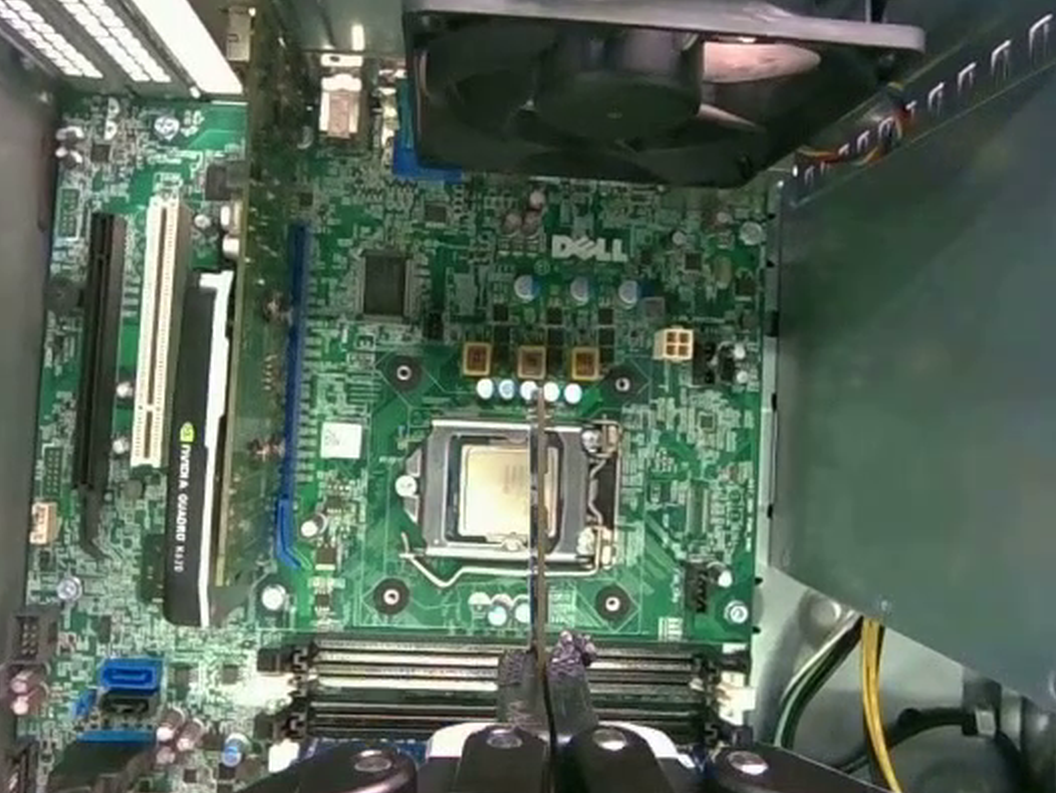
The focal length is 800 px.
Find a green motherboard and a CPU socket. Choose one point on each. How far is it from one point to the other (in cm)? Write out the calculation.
Green motherboard: at (398, 316), depth ≈ 26.9 cm
CPU socket: at (464, 490), depth ≈ 26.5 cm
Gap in the image plane ≈ 6.2 cm
Depth gap = 26.9 - 26.5 = 0.4 cm
Total distance = sqrt(gap in the image plane^2 + depth gap^2) = sqrt(6.2^2 + 0.4^2) = 6.2 cm
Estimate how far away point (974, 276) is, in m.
0.181
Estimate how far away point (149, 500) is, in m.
0.262
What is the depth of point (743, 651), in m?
0.271
